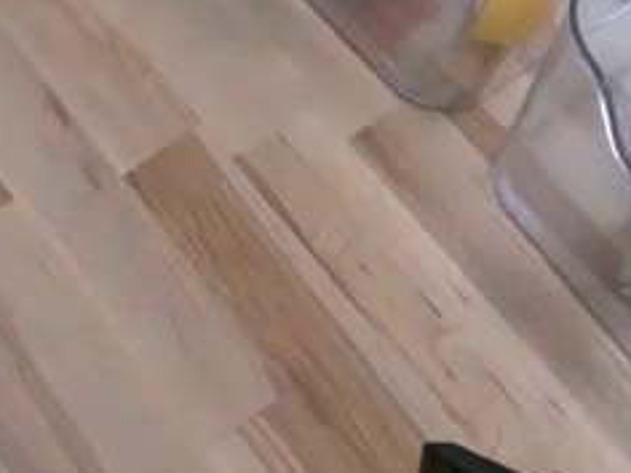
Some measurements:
Question: Could you estimate how much farther the spot at pixel (295,81) is from the camera than the spot at pixel (30,378)?
Options: 4.1 centimetres | 7.5 centimetres | 13.4 centimetres
Answer: 7.5 centimetres

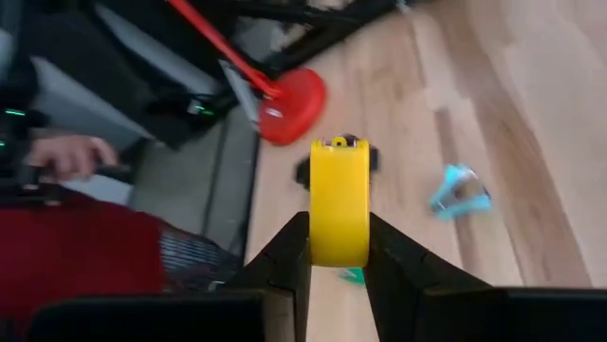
Question: Could you estimate how much farther the spot at pixel (338,113) is from the camera than the spot at pixel (556,245)?
Options: 41.3 centimetres | 24.0 centimetres | 14.0 centimetres | 8.1 centimetres
Answer: 24.0 centimetres

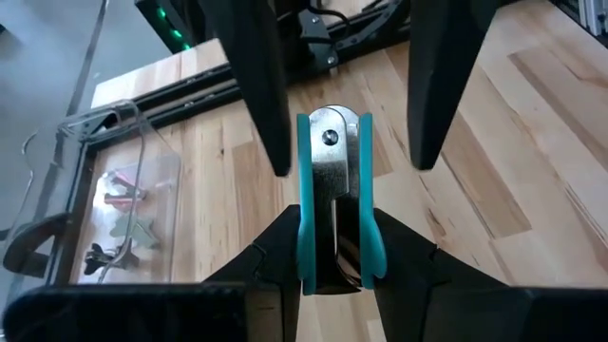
Question: Could you estimate how much farther the spot at pixel (369,53) is from the camera than the spot at pixel (187,212)?
Options: 11.4 centimetres | 3.3 centimetres | 1.8 centimetres | 6.1 centimetres
Answer: 6.1 centimetres

